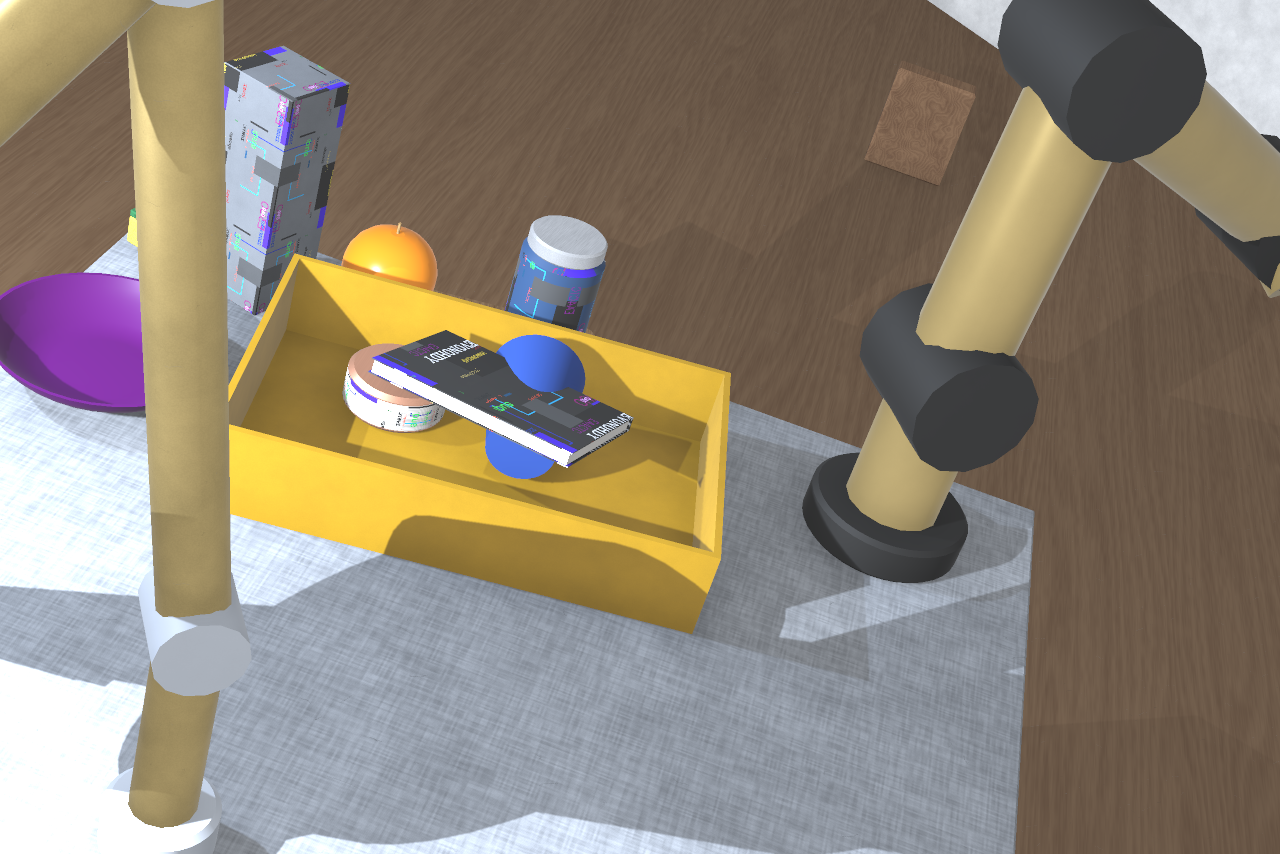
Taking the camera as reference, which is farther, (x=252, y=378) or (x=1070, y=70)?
(x=252, y=378)

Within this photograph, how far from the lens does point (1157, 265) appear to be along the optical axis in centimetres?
389.4

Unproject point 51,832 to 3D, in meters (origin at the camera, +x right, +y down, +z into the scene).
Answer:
(-0.343, 0.236, 1.031)

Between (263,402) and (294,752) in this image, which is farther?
(263,402)

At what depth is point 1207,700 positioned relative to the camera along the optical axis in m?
2.639

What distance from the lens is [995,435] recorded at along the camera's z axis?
1395mm

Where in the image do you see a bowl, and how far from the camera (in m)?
(76,340), 1.416 m

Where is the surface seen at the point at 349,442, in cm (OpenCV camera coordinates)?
(-23.1, 1.2, 140.6)

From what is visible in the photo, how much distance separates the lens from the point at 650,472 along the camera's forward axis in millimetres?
1485

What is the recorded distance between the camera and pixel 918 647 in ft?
4.578

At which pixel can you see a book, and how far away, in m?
(501, 397), 1.368 m

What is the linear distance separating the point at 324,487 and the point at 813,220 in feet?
8.012

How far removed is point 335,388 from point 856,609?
0.462 meters

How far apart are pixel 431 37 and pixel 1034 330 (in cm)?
143.4

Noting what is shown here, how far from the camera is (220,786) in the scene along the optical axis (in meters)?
1.093

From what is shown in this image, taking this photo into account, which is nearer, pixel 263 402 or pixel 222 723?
pixel 222 723

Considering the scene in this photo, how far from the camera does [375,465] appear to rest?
127.2cm

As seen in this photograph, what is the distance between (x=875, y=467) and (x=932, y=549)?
8.2cm

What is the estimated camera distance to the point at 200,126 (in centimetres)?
75.3
